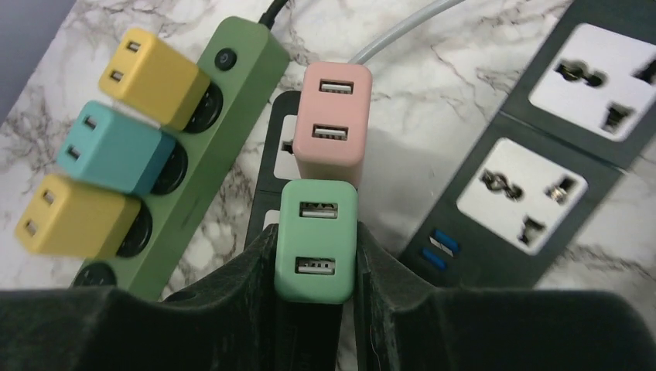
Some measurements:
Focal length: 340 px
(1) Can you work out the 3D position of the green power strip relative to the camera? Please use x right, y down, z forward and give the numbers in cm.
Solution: [-11.8, 5.4, 20.8]
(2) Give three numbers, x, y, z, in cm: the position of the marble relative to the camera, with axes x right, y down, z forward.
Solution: [6.9, -6.8, 19.7]
